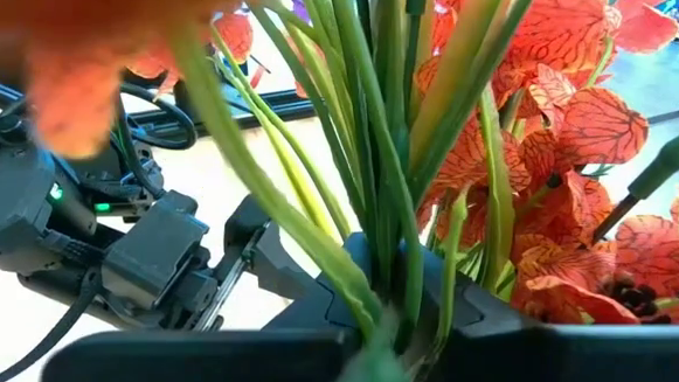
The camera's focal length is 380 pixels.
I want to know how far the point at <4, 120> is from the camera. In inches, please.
The camera is 8.4 inches from the point at <4, 120>.
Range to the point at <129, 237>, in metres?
Roughly 0.203 metres from the viewpoint.
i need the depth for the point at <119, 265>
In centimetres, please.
Somewhere near 19.8 centimetres.
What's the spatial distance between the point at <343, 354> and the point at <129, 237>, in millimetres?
Roughly 202 millimetres in a straight line.
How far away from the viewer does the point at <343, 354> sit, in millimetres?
Depth: 35 millimetres.
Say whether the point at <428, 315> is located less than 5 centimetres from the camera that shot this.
No.
